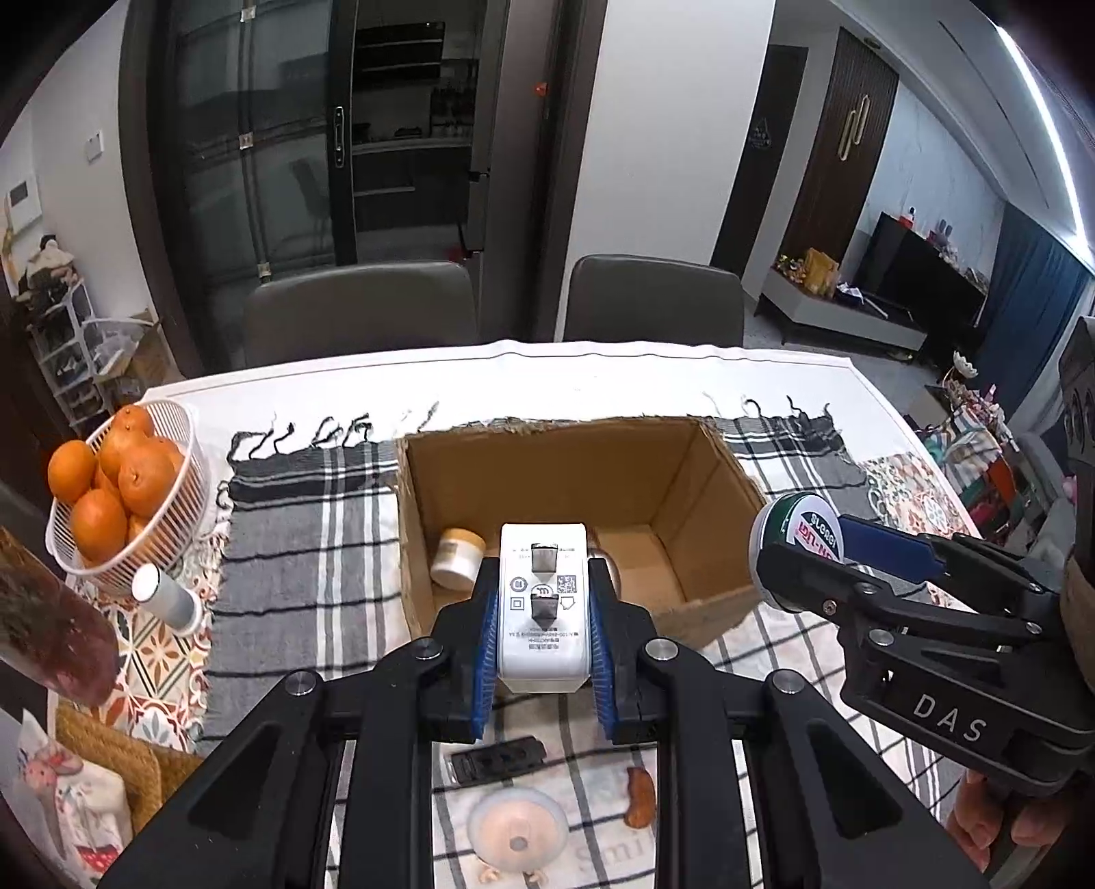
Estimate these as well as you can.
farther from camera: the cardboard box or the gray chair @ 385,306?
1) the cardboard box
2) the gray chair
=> 2
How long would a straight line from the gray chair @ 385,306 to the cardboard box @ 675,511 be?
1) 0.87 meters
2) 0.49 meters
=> 2
